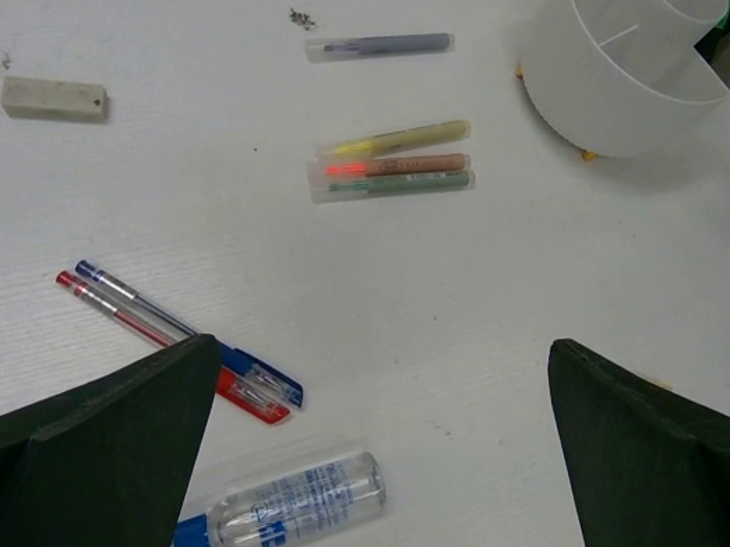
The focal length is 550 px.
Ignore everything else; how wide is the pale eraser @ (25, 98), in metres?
Probably around 0.022m.
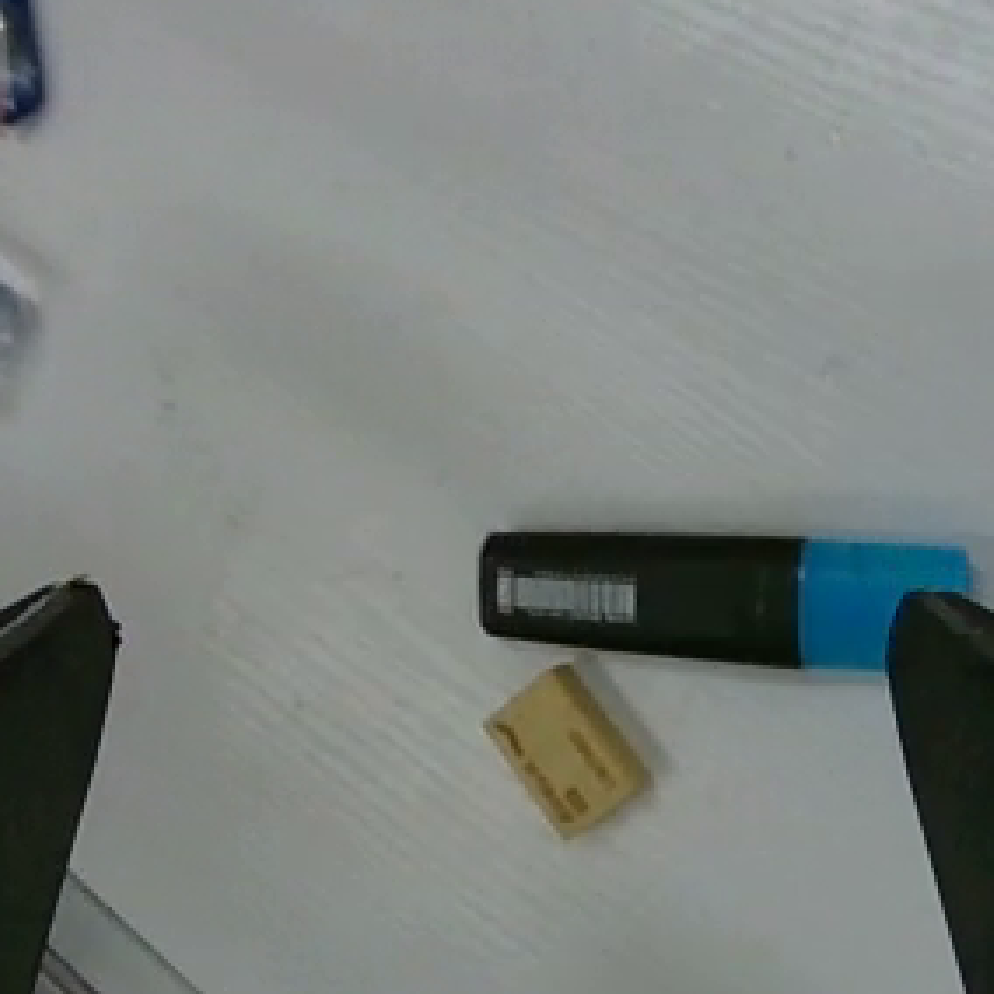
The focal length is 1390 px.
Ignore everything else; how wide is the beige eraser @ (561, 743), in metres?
Probably around 0.023m.
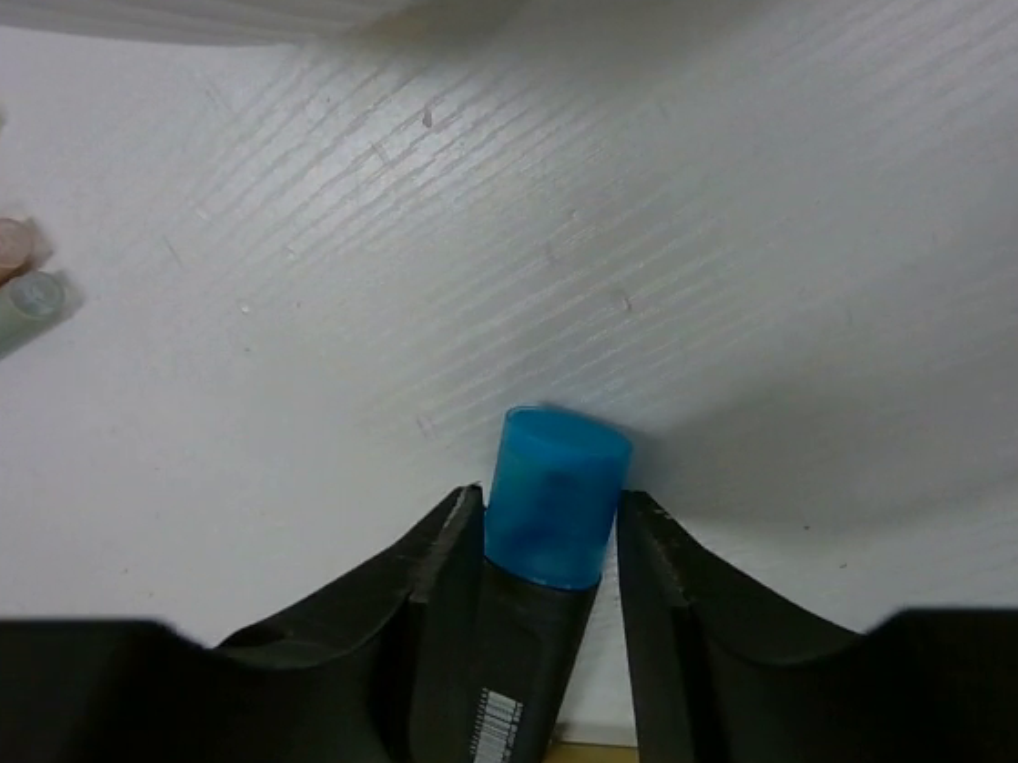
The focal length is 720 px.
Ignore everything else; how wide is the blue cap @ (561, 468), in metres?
Probably around 0.025m.
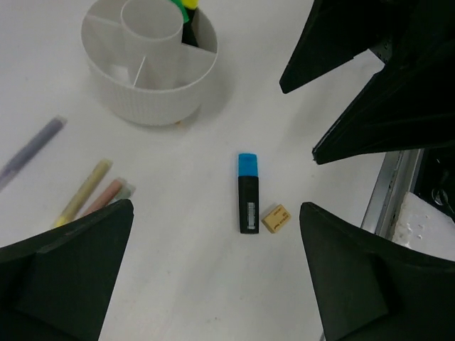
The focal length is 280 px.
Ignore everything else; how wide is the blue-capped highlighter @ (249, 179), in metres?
Probably around 0.025m.
